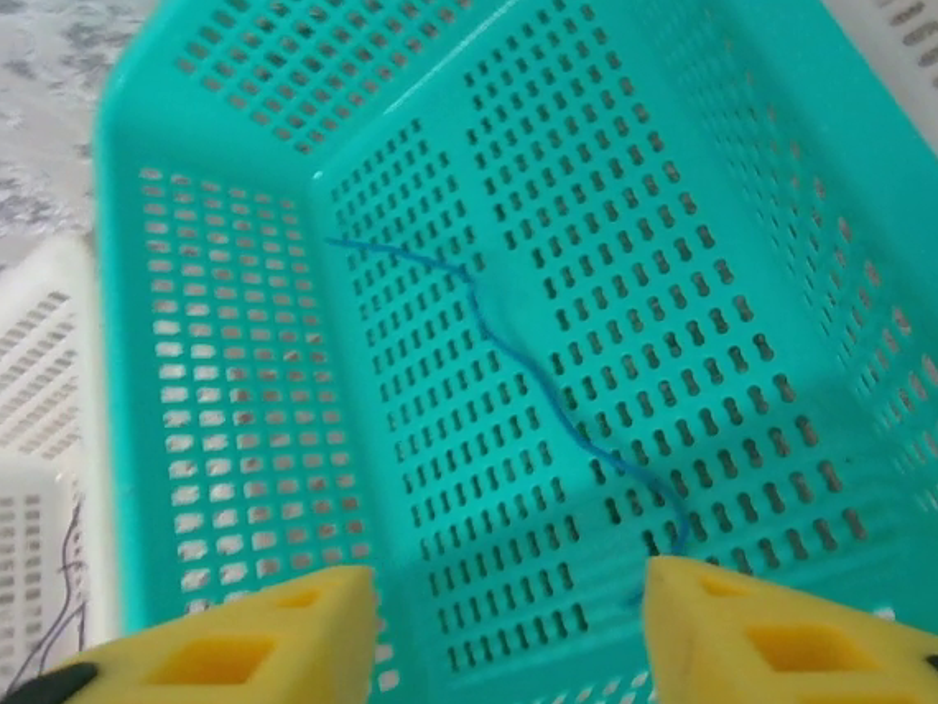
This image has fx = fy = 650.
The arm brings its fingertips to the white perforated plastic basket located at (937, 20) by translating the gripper 0.144m to the right, 0.081m up and 0.167m forward.
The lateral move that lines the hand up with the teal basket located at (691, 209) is 0.070m to the right.
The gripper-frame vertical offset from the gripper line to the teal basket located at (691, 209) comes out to 0.017m up.
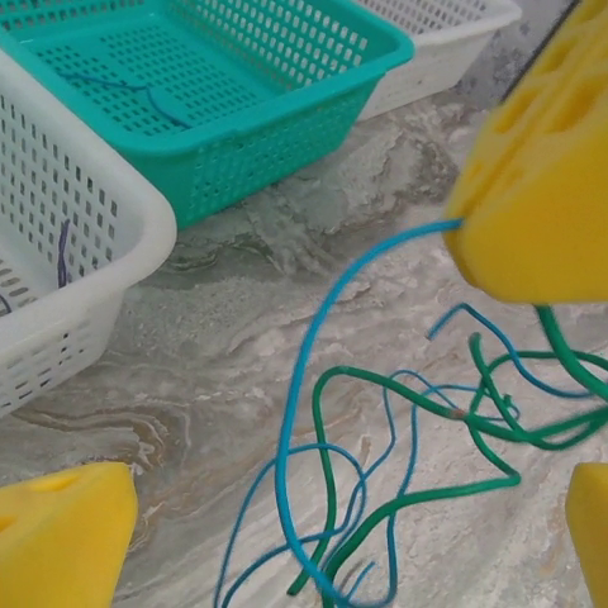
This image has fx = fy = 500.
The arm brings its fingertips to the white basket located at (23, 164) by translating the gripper 0.185m to the left, 0.024m up and 0.215m forward.
